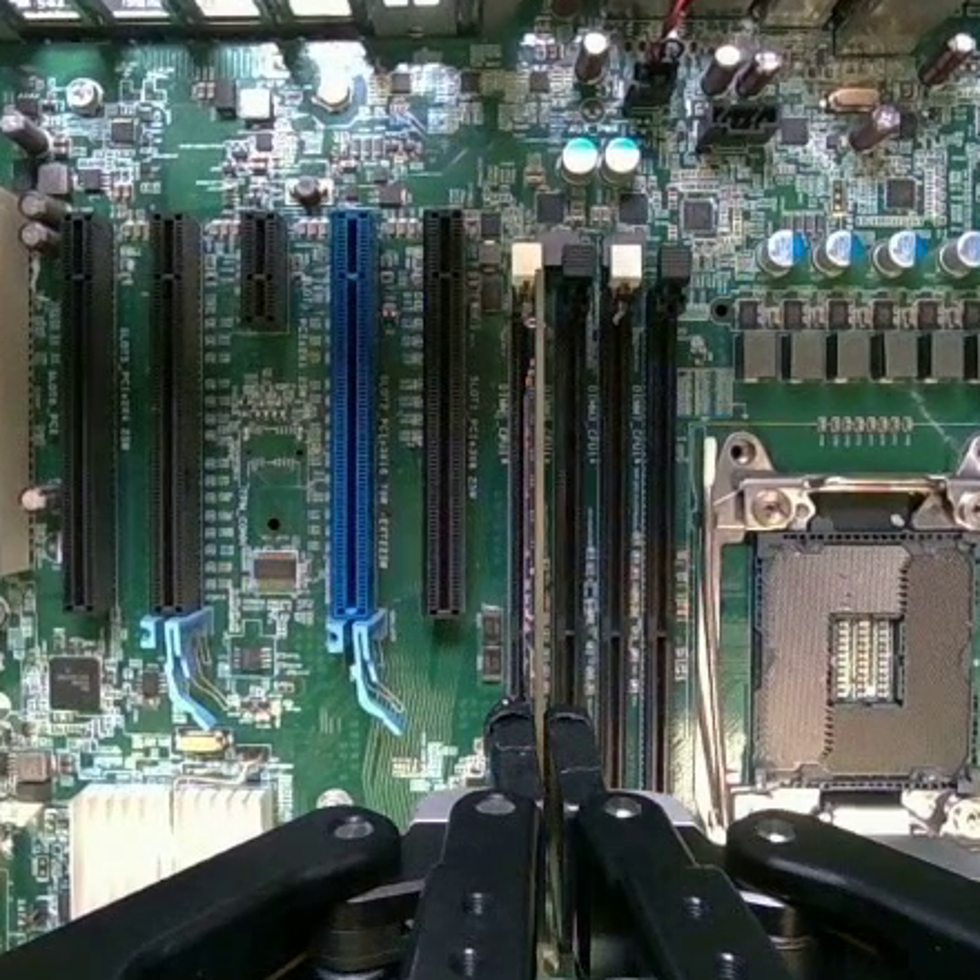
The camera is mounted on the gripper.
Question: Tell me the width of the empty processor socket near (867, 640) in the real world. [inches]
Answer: My estimate is 1.9 inches.

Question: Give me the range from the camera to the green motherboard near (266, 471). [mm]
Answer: It's 203 millimetres away.

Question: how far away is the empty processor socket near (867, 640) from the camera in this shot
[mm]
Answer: About 198 millimetres from the camera.

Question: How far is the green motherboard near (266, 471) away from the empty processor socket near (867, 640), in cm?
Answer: Around 14.2 centimetres, point to point.

